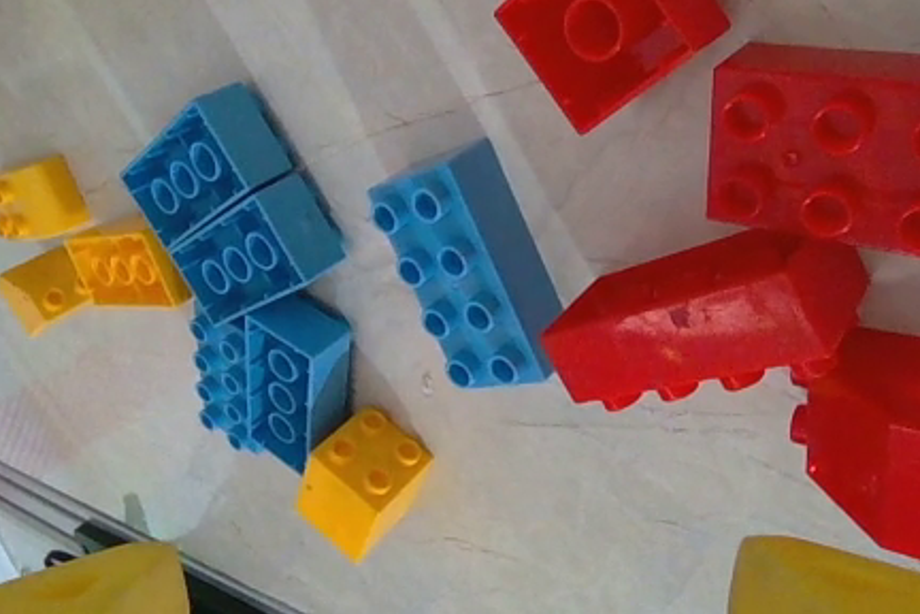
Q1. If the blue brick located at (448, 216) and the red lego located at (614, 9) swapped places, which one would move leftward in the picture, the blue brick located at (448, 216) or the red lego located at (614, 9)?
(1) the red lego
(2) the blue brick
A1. 1

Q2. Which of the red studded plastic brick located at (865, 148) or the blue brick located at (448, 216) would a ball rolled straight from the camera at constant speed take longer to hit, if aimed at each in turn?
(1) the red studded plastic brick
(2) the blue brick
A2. 2

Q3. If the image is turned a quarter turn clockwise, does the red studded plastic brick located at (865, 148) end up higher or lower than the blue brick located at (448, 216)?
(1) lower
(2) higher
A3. 1

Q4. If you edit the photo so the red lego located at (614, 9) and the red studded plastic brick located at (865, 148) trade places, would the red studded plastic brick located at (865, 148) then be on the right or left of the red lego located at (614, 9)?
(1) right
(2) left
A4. 2

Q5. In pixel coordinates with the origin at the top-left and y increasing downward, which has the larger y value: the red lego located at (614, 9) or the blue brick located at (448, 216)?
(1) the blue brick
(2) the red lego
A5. 1

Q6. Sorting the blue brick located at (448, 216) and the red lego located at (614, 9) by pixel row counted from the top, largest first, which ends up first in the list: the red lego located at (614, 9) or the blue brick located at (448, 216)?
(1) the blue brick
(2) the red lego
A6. 1

